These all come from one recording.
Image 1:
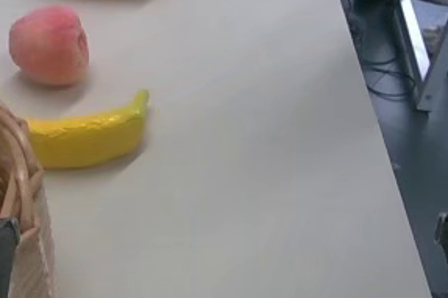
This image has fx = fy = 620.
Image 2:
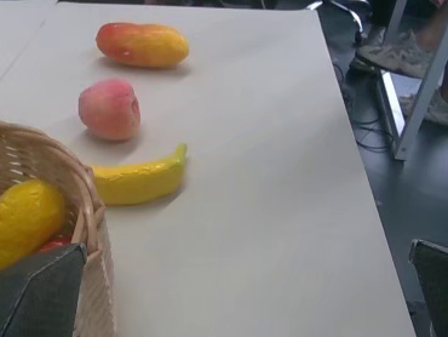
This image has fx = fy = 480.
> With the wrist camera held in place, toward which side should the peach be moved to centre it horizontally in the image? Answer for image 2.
Right.
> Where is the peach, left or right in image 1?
Left.
